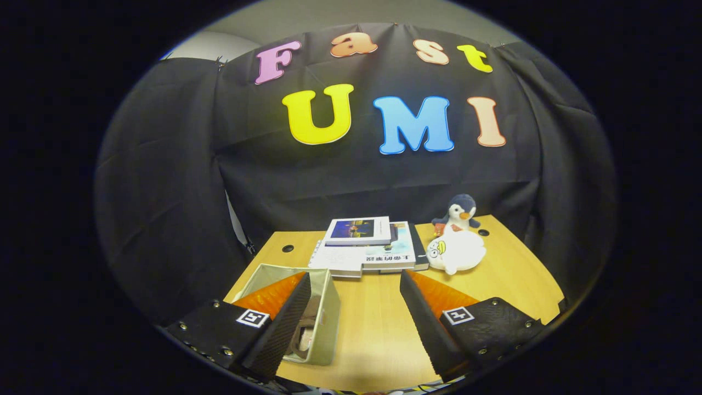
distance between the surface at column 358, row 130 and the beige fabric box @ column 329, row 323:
80 cm.
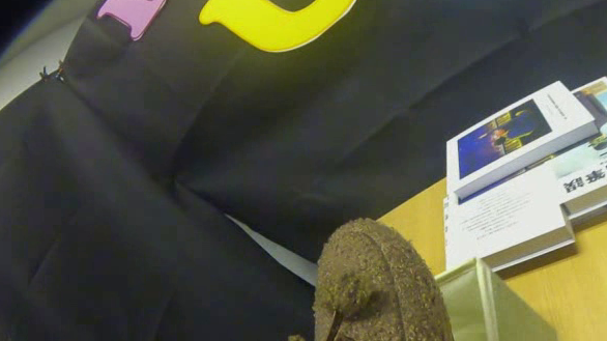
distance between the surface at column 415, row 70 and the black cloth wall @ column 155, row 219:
78 cm.
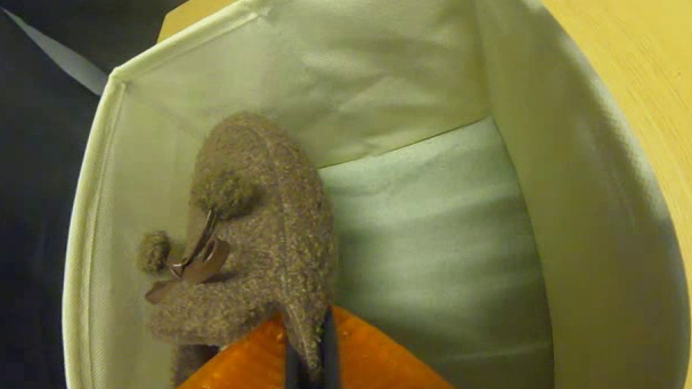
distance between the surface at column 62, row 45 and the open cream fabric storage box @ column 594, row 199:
94 cm.
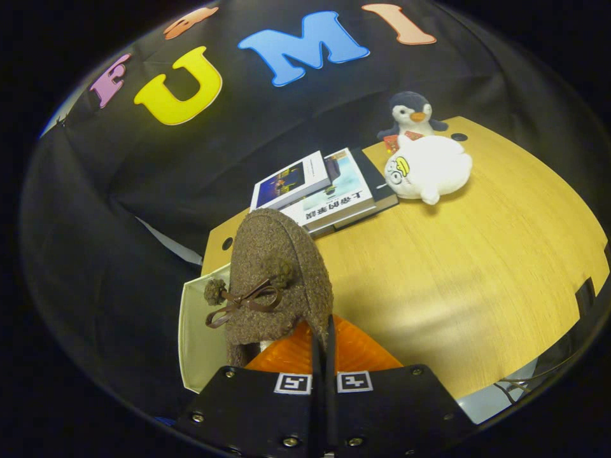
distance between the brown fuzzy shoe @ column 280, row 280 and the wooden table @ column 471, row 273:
33 cm.
